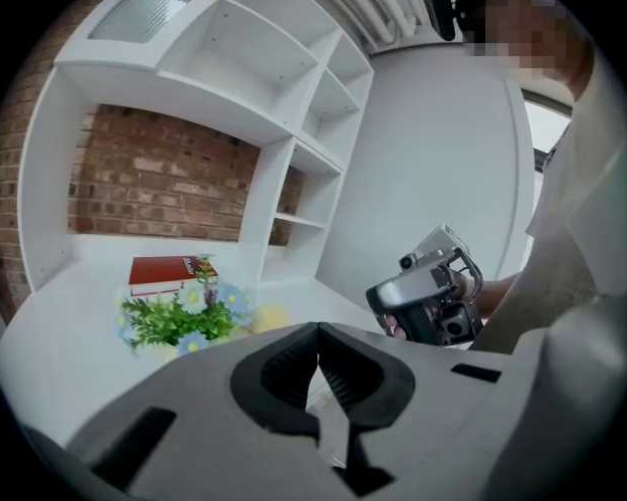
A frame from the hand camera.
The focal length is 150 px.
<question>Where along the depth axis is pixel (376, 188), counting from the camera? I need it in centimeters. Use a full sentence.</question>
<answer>Seen from the camera, pixel (376, 188) lies at a depth of 82.2 centimeters.</answer>
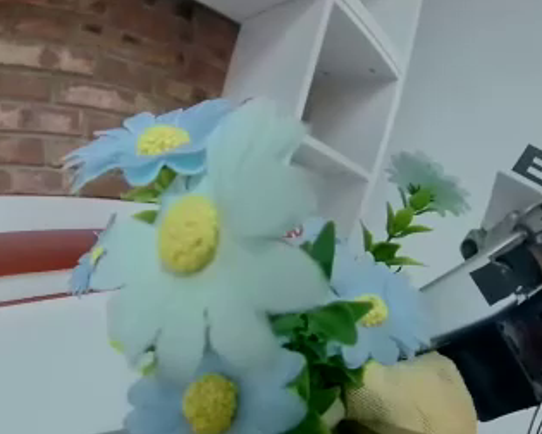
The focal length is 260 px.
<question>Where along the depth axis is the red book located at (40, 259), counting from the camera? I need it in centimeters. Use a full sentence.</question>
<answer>Seen from the camera, the red book located at (40, 259) lies at a depth of 24.2 centimeters.</answer>
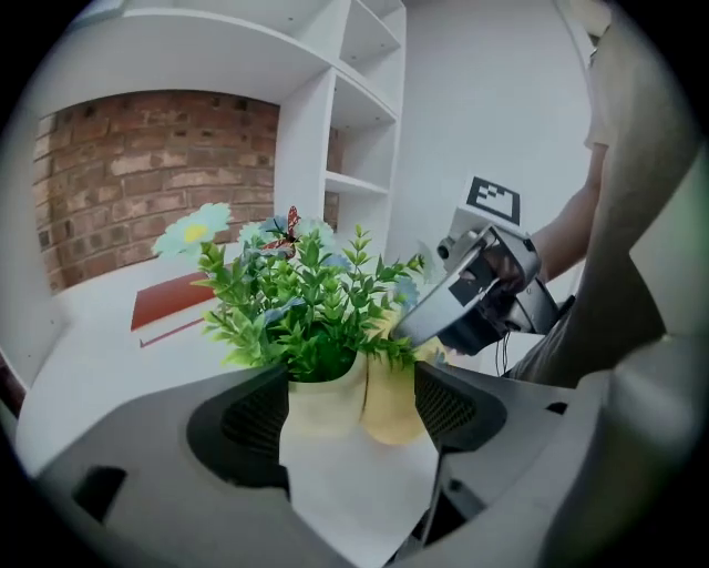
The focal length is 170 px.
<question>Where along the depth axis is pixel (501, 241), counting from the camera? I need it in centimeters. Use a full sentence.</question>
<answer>Seen from the camera, pixel (501, 241) lies at a depth of 10.7 centimeters.</answer>
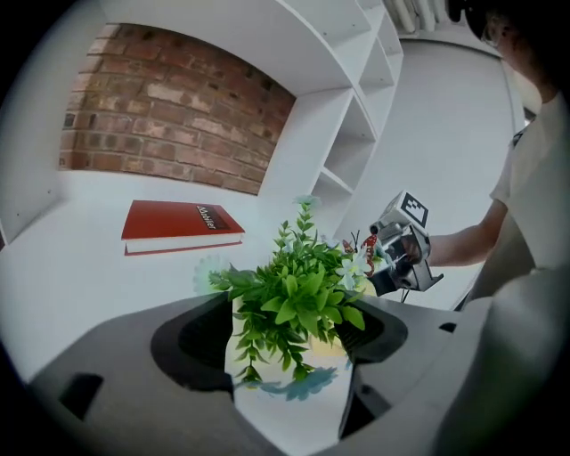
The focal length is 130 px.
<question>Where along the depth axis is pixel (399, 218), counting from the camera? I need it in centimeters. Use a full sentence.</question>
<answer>Seen from the camera, pixel (399, 218) lies at a depth of 16.9 centimeters.</answer>
